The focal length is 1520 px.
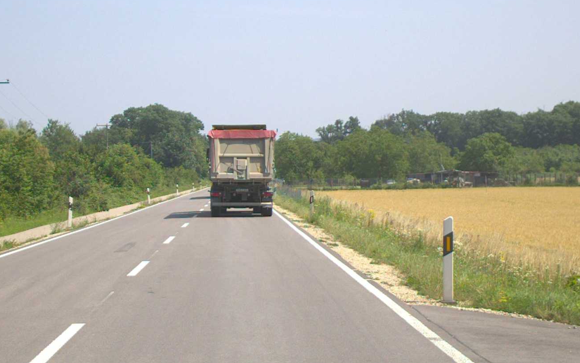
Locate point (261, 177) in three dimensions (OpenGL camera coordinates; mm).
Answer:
(-1102, 165, -58293)

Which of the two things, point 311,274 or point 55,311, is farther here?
point 311,274

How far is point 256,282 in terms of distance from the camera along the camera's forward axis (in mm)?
21822

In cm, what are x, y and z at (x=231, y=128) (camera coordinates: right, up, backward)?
(-226, 202, -5880)

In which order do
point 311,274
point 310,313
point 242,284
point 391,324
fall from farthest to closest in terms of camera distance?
point 311,274 > point 242,284 > point 310,313 > point 391,324

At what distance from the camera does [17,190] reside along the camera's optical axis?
66.2 meters

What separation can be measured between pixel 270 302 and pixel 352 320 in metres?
2.46

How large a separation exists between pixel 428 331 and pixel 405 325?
580mm

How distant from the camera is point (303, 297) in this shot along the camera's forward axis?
19173 mm

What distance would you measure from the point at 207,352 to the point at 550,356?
296cm

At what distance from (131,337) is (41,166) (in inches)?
2292

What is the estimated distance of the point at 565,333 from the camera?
15.5m

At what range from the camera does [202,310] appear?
17222 millimetres

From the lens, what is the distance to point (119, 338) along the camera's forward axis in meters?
14.2

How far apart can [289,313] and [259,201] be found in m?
41.6

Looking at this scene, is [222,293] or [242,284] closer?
[222,293]

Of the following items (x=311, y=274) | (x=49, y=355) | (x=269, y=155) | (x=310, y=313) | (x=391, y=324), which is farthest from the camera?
(x=269, y=155)

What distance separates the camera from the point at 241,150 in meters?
58.6

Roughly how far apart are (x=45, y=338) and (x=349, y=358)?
321 centimetres

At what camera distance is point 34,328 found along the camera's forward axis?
606 inches

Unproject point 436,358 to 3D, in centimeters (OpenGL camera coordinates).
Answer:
(122, -147, -1272)

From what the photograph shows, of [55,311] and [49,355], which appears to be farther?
[55,311]

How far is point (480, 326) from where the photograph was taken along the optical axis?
611 inches
